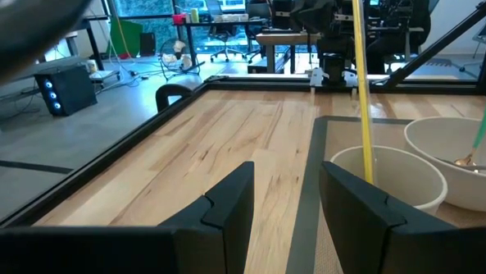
Only counting the approach direction, the white paper cup @ (411, 179) is forward of the fingertip plane by 0.096 m.
To point right at the white paper cup @ (411, 179), I need to shift 0.111 m to the right and 0.058 m down.
The left/right gap between the gripper fingers and the bowl @ (483, 191) measures 0.206 m to the right.
